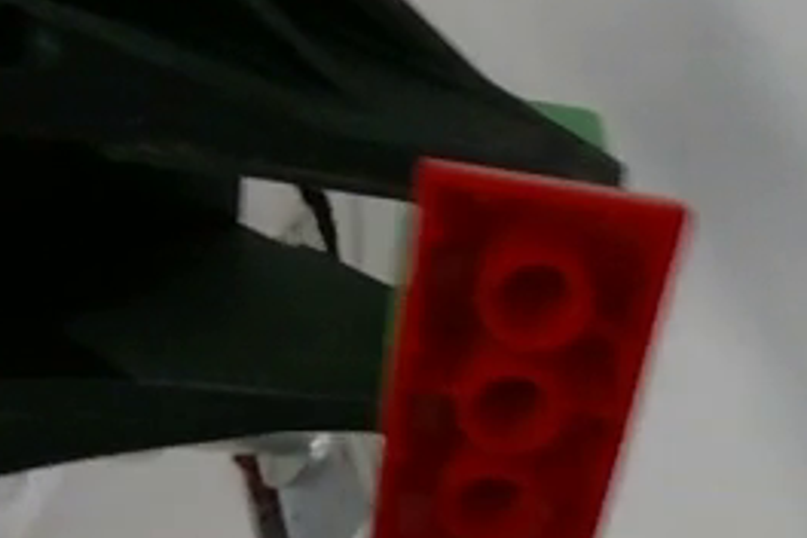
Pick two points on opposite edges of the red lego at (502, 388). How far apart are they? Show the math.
True size ≈ 3.0 cm
Opposite edges: (391, 372), (630, 407)
Size in pixels = √((630 − 391)² + (407 − 372)²) = 242 px
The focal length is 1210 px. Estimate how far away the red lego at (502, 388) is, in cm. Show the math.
Depth = focal length × true size / size in pixels = 1210 × 3.0 / 242 = 15.0 cm
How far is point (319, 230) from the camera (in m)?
0.668
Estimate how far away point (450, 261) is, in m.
0.142
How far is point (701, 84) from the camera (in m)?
0.455
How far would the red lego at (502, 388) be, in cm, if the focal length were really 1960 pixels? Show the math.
Depth = focal length × true size / size in pixels = 1960 × 3.0 / 242 = 24.3 cm
